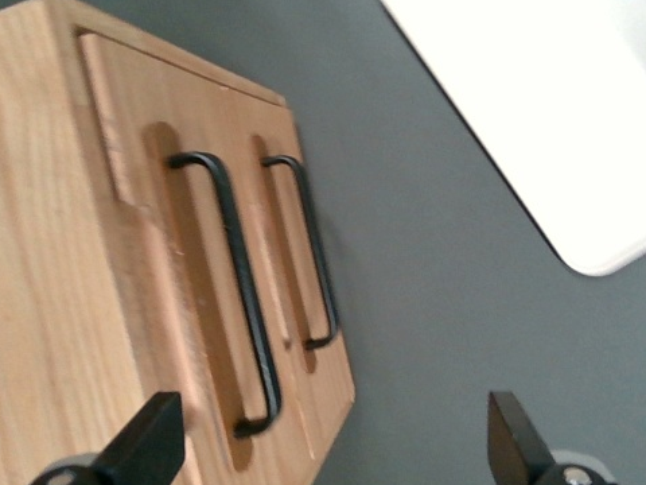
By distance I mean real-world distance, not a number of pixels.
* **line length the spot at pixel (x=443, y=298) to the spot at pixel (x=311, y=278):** 14.7 centimetres
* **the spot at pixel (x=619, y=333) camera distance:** 50.2 centimetres
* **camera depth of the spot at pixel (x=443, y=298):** 54.7 centimetres
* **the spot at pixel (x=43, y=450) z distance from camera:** 27.7 centimetres
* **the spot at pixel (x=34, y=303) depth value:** 26.7 centimetres
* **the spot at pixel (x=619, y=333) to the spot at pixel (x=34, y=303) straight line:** 50.4 centimetres
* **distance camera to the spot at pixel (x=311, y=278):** 50.5 centimetres
